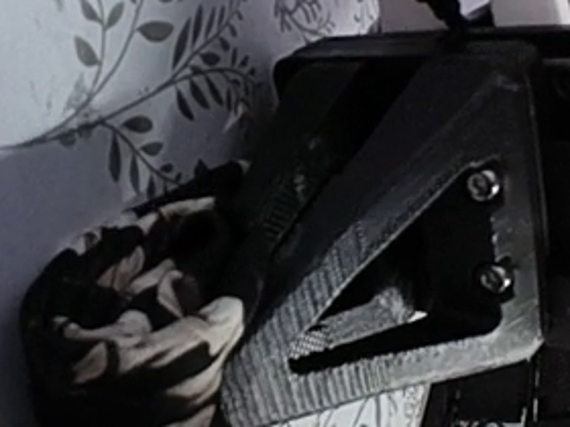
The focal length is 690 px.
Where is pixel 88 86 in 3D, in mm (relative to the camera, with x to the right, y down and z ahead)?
(-32, -20, 107)

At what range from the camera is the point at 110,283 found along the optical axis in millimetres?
93

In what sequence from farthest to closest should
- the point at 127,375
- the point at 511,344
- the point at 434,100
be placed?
the point at 511,344
the point at 434,100
the point at 127,375

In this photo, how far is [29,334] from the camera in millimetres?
88

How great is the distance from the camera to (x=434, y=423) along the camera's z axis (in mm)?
487

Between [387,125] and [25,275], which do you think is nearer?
[25,275]

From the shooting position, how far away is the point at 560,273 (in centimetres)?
14.3

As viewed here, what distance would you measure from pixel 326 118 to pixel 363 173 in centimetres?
2.2

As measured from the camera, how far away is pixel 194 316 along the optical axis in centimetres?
8.9

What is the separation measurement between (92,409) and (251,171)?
68 mm

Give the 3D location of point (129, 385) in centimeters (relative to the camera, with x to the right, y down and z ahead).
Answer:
(-1.8, 2.1, 8.2)

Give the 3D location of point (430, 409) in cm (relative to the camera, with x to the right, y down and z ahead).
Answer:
(10.7, 14.5, 49.1)

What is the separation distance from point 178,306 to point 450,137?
0.06 m

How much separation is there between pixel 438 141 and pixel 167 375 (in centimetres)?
6.4

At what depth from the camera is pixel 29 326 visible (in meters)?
0.09

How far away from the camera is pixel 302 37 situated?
0.685 feet

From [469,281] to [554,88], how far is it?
4.4cm

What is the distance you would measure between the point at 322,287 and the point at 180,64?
55mm

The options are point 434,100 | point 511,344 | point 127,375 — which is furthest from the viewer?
point 511,344

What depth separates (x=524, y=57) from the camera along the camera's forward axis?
0.417 ft

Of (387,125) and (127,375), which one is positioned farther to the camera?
(387,125)

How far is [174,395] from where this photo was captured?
3.27 inches
